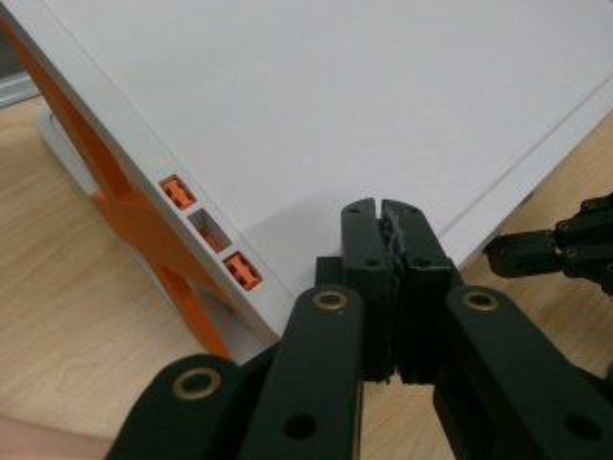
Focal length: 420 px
In this picture, how far from the camera is the spot at pixel (75,252), in cm? Leave out the unit.
Answer: 26.9
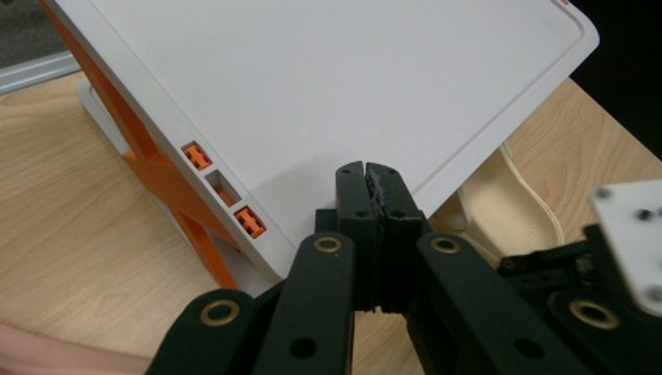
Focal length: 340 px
In this picture, how far from the camera is the spot at pixel (125,280), in cm? Leave out the unit.
Answer: 23.4
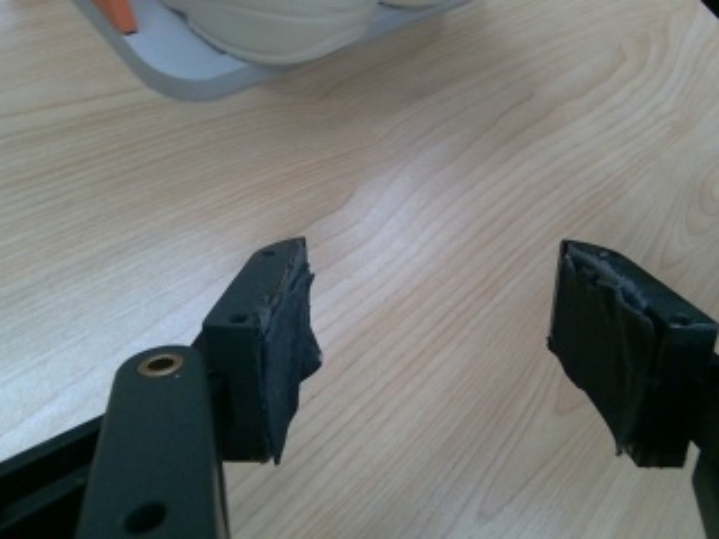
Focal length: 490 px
In this picture, how far from the camera is the spot at pixel (452,124), in cm? Leave out the unit.
Answer: 25.8
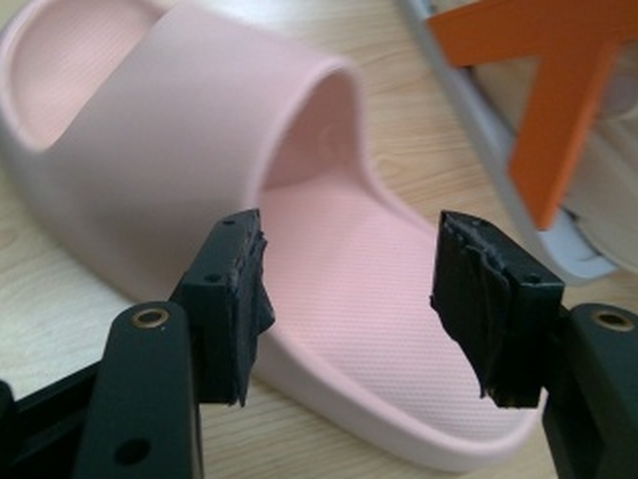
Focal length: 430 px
In this picture, how far from the camera is the spot at pixel (475,20), in cm? Leave out the unit.
Answer: 23.0
